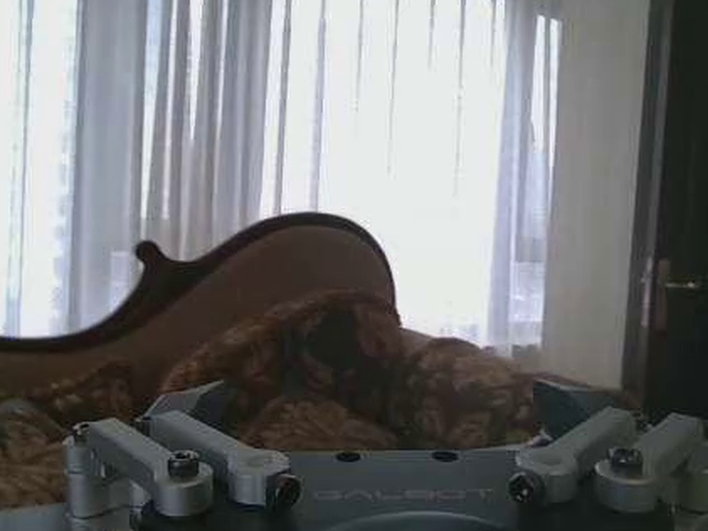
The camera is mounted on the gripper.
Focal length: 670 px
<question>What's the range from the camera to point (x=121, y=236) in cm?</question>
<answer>231 cm.</answer>
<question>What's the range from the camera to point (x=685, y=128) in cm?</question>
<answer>217 cm.</answer>
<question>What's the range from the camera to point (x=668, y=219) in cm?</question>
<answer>219 cm.</answer>
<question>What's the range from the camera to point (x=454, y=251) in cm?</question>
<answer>302 cm.</answer>
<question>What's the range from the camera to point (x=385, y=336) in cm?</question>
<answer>184 cm.</answer>
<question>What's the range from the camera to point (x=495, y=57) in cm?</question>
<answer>304 cm.</answer>
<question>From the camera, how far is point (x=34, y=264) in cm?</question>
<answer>219 cm.</answer>
